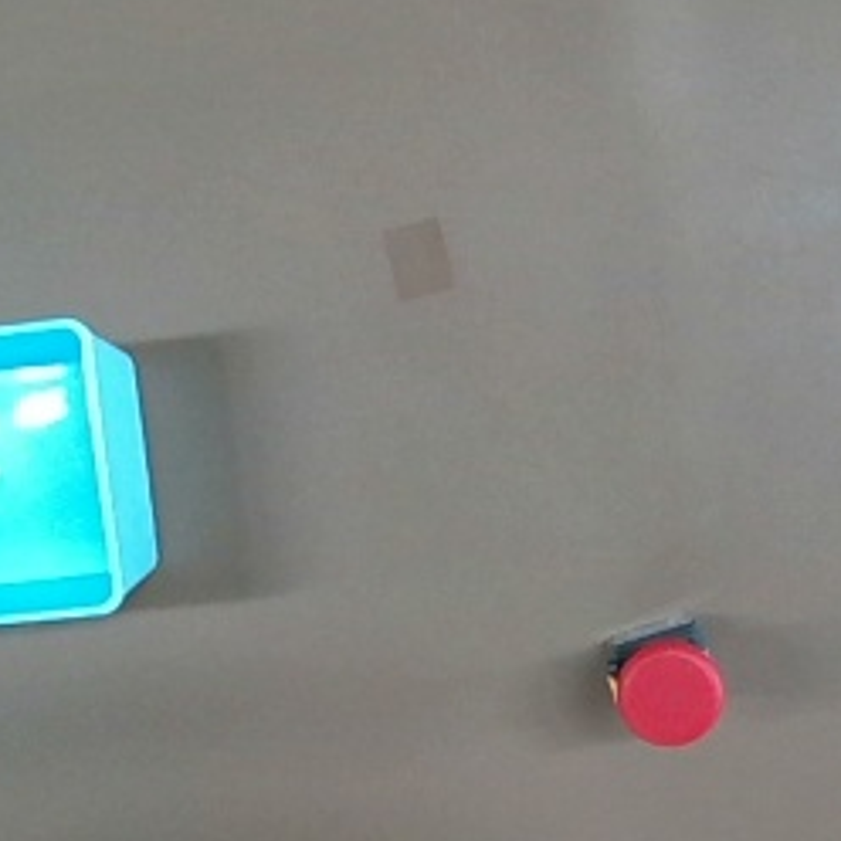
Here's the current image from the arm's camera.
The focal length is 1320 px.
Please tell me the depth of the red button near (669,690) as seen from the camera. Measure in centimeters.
47.7 cm
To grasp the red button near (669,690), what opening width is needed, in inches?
1.6 in
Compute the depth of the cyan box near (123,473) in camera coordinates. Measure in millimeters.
508 mm
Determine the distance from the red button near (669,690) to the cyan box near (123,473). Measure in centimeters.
22.4 cm
